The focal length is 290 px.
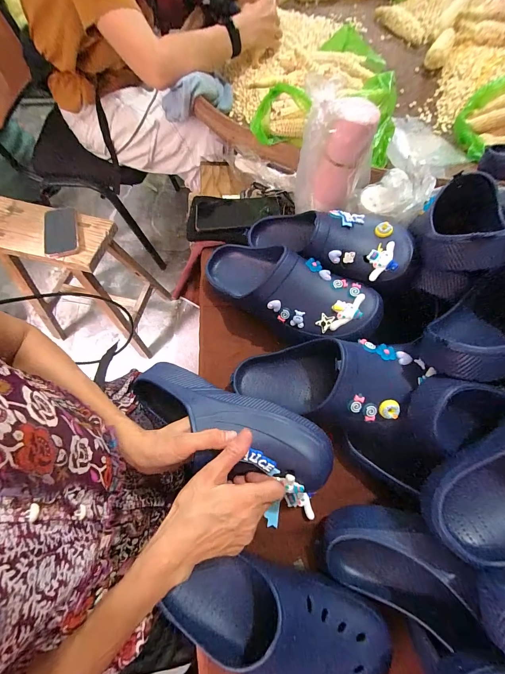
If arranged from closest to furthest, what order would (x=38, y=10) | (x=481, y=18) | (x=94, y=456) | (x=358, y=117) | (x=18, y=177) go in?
1. (x=94, y=456)
2. (x=358, y=117)
3. (x=38, y=10)
4. (x=481, y=18)
5. (x=18, y=177)

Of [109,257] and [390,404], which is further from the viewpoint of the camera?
[109,257]

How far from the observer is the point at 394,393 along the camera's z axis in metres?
0.363

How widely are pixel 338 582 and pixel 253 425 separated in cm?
21.6

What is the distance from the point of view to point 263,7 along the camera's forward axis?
2.346 ft

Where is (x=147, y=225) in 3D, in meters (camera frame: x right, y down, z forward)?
(-0.559, -0.588, 1.526)

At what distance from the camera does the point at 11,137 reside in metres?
1.484

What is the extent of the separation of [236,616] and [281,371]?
30.2 cm

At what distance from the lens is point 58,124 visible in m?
1.453

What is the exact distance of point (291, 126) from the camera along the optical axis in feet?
1.811

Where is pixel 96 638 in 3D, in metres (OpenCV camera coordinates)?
(-0.129, 0.249, 0.238)

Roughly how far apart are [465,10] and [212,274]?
1201 mm

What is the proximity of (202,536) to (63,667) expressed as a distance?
0.451ft

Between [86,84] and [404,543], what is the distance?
129.9cm

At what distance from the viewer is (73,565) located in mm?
239

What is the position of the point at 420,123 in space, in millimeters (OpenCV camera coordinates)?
(454, -575, 777)

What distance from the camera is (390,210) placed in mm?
474

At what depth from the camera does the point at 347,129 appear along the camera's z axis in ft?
1.264

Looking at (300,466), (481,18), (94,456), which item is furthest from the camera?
(481,18)

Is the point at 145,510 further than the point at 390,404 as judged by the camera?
Yes

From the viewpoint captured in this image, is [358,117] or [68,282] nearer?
[358,117]

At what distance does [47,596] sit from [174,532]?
0.094 m

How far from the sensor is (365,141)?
1.285 ft
